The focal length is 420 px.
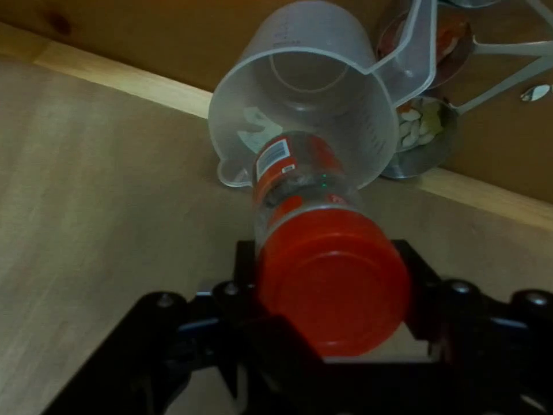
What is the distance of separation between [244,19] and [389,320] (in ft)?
1.041

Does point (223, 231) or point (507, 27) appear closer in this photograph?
point (223, 231)

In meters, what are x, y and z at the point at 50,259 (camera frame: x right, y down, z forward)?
(-0.151, 0.035, 0.273)

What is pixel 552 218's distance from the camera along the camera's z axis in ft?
1.563

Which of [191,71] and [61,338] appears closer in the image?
[61,338]

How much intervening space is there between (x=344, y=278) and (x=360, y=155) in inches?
9.42

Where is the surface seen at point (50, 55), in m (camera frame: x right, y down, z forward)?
(-0.214, -0.145, 0.388)

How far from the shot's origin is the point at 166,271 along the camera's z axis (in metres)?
0.293

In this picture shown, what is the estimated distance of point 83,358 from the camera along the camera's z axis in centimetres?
24.5

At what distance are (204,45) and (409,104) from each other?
203 millimetres

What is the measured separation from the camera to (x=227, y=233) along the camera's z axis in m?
0.329

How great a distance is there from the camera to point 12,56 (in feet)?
1.223

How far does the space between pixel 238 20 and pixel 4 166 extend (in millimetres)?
230

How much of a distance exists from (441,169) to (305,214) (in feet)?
1.183

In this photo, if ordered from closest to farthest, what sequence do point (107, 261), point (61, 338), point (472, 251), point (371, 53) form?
point (61, 338) → point (107, 261) → point (371, 53) → point (472, 251)

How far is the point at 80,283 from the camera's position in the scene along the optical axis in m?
0.270

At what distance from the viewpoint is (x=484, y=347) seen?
9.4cm

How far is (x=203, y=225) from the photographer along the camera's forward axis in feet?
1.070

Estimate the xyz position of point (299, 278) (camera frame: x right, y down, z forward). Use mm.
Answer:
(7, 24, 141)

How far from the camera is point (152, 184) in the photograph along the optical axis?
0.333m

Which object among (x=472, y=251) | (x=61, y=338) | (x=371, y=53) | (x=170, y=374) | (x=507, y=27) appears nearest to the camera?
(x=170, y=374)

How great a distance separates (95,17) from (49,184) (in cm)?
18.0

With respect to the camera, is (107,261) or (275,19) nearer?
(107,261)
